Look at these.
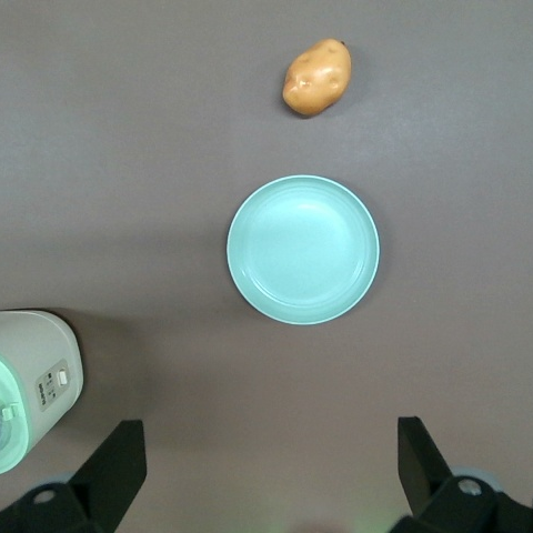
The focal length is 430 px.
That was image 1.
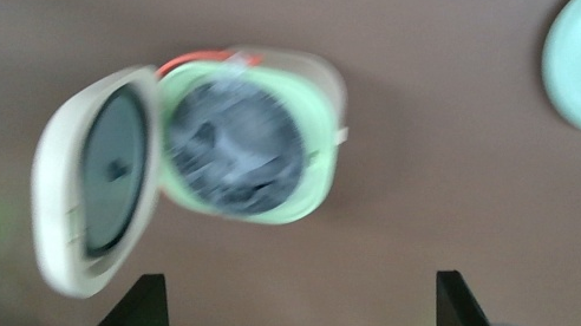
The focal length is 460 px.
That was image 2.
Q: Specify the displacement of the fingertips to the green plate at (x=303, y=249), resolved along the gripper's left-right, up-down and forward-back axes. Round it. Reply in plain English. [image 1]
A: Approximately 1 cm to the right, 2 cm up and 43 cm forward.
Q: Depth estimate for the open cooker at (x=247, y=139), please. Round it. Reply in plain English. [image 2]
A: Its depth is about 43 cm.
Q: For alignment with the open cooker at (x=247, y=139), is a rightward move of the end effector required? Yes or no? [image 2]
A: No
